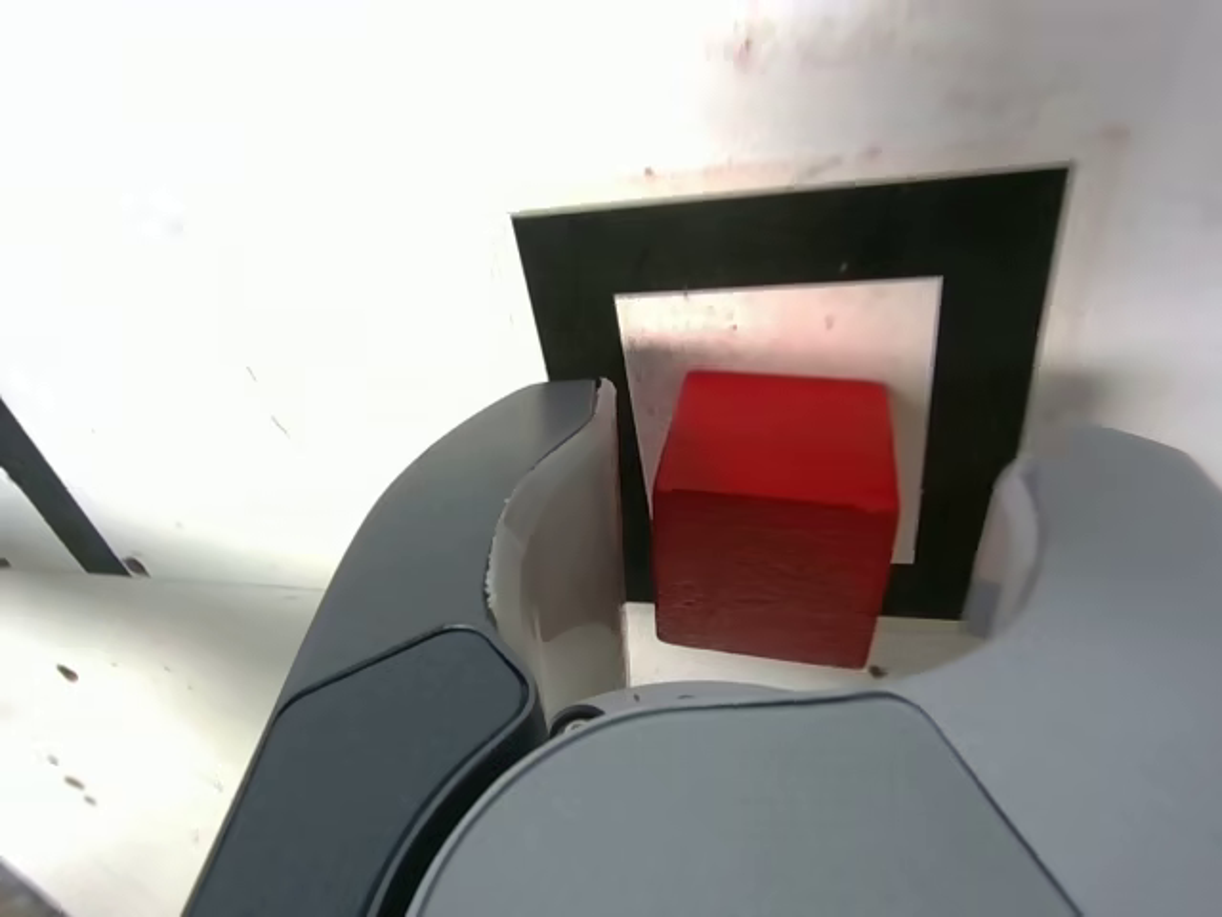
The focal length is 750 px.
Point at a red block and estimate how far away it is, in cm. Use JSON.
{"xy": [774, 488], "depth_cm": 12.5}
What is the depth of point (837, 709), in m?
0.060
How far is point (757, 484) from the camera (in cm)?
12.6
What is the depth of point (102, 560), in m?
0.252
